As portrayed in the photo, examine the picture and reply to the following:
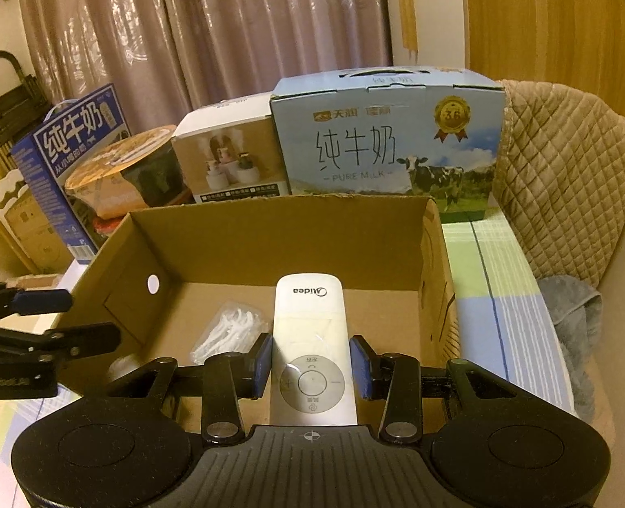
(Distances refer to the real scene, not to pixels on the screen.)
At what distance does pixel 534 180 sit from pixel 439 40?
1.056 feet

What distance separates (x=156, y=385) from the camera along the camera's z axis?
2.73 inches

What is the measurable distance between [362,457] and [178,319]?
356 mm

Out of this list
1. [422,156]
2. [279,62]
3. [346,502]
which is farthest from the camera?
[279,62]

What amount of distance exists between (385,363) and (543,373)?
26.5 cm

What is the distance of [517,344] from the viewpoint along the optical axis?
0.847 feet

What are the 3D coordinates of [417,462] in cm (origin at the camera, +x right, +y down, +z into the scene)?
(2.0, 3.9, 4.5)

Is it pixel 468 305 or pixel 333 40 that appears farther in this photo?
pixel 333 40

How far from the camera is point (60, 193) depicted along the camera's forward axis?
0.354m

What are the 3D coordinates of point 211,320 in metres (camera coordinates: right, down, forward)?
(-0.111, 0.072, 0.319)

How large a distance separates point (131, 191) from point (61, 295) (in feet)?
0.645

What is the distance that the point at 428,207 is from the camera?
0.782 feet

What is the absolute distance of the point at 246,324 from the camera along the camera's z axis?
30.5cm

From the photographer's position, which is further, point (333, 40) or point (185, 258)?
point (333, 40)

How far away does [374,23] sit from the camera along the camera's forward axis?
92.4cm

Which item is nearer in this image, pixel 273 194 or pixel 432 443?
pixel 432 443

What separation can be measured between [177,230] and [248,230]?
3.48 inches

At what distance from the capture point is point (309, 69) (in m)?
1.078

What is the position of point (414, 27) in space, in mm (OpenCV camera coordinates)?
(255, -575, 582)

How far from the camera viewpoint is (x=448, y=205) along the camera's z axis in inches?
15.00

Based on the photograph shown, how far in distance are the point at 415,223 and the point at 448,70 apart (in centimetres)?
24.1

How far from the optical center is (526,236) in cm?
47.0

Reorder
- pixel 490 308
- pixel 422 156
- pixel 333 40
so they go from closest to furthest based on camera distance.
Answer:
pixel 490 308 → pixel 422 156 → pixel 333 40
